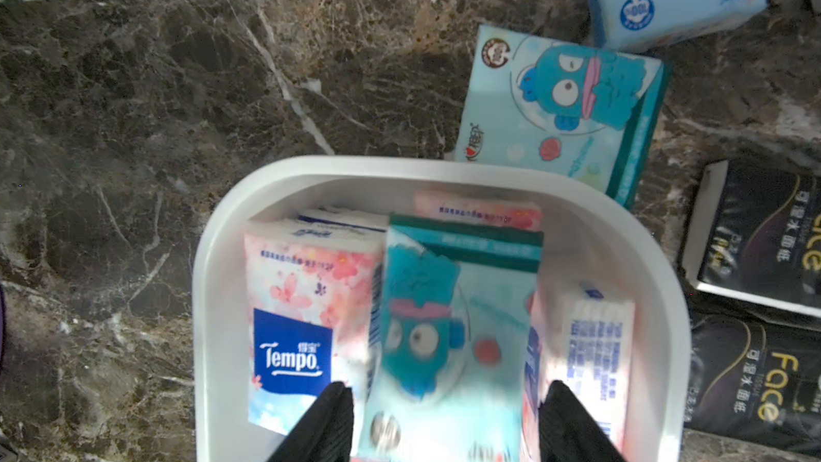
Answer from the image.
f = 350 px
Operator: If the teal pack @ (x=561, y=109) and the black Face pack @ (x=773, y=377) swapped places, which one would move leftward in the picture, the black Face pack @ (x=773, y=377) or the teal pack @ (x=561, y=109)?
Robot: The black Face pack.
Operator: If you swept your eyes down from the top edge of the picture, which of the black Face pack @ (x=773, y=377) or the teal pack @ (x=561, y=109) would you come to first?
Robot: The teal pack.
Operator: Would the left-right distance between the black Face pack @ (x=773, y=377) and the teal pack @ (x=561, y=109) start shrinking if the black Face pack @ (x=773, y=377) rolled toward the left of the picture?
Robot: Yes.
